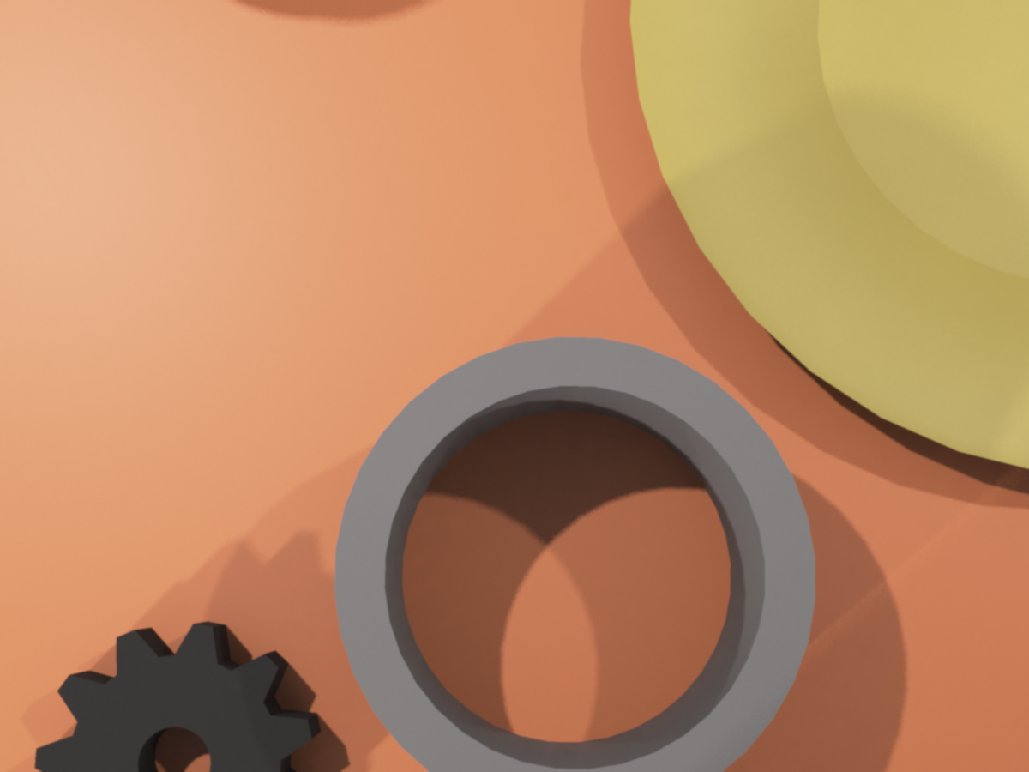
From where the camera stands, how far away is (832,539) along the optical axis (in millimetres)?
349

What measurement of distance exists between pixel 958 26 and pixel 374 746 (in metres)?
0.22

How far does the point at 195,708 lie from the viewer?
1.078ft

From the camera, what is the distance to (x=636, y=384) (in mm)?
305

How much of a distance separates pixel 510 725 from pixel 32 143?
17.8 cm

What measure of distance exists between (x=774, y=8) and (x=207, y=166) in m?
0.14

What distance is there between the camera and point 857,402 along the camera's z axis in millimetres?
353

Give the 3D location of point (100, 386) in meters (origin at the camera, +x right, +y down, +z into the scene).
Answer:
(-0.097, 0.000, 0.353)

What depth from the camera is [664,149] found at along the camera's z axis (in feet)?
1.13

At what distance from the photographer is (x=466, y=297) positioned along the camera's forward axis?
0.36 m

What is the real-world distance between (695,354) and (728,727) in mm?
94

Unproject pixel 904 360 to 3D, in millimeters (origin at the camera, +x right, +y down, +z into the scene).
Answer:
(88, -6, 340)

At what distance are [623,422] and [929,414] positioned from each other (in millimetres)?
69

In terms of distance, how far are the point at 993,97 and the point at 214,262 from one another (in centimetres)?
18.9

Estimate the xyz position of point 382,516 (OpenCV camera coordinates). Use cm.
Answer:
(-2.6, 2.6, 30.2)

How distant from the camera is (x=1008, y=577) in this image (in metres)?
0.35

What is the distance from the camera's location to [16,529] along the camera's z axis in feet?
1.15

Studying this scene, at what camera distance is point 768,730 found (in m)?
0.34
